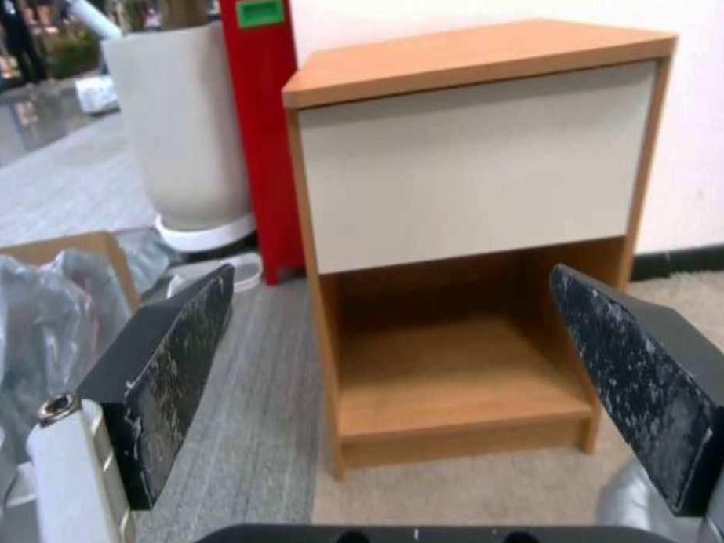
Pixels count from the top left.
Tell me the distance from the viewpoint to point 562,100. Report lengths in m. 0.38 metres.
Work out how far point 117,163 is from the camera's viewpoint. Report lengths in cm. 222 centimetres.
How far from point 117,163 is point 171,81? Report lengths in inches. 65 inches.
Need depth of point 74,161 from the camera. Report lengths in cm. 236 centimetres.
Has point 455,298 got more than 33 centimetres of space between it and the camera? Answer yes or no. Yes.
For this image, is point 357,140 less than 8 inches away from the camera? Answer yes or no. No.
